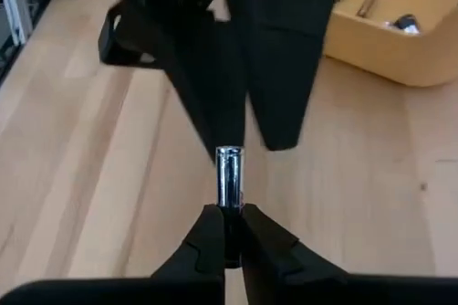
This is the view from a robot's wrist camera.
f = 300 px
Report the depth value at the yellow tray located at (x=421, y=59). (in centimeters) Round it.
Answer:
18 cm
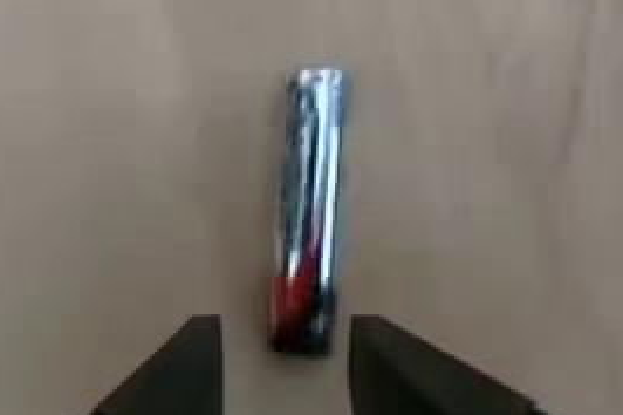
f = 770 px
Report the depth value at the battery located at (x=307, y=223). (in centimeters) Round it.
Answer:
11 cm
